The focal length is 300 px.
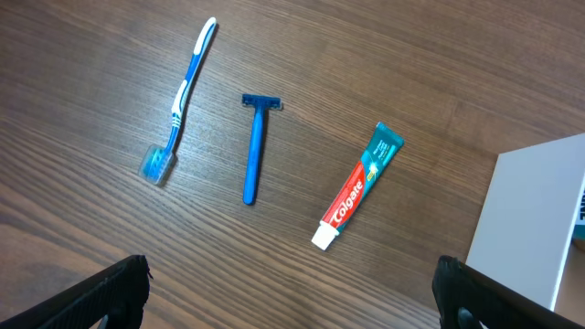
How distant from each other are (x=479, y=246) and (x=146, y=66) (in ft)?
1.29

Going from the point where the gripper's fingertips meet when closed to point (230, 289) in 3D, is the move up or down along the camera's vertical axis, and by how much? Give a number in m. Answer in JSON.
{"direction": "down", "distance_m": 0.087}

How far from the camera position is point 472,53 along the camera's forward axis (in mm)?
346

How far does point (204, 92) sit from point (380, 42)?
0.21m

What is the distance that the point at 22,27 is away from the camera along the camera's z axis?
1.038ft

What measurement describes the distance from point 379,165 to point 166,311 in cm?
25.3

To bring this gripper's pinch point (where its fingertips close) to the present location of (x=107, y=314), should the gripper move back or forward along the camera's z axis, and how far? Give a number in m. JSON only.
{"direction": "back", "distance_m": 0.020}

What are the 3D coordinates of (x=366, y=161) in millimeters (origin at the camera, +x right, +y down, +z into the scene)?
(75, -4, 302)

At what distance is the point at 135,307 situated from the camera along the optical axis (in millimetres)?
88

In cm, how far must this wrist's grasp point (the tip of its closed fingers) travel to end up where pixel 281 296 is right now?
21.7

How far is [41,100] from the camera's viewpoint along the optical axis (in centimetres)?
30.5

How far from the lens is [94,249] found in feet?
0.94

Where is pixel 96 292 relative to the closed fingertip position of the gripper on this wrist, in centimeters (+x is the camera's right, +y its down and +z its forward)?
(-4.7, -0.3, -2.4)

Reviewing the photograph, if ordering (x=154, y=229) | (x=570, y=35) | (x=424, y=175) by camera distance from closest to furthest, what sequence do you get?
(x=154, y=229) < (x=424, y=175) < (x=570, y=35)

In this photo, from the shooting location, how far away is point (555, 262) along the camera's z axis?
0.697 ft

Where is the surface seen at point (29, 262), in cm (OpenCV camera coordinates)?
(-25.1, 9.3, 28.0)

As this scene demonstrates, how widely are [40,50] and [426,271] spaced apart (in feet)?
1.53

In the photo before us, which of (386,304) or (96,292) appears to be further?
(386,304)

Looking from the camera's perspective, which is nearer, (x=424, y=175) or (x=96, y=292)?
(x=96, y=292)

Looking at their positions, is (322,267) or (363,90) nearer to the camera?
(322,267)

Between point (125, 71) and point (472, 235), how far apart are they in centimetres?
40.8

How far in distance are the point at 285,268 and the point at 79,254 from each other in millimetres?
200

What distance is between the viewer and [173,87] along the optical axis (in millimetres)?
317

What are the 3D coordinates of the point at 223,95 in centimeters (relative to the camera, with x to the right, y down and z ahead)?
(-7.5, -7.5, 31.9)

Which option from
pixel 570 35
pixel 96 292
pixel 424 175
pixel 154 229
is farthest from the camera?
pixel 570 35

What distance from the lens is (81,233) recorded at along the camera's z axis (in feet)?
0.94

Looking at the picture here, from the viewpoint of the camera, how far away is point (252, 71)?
12.82 inches
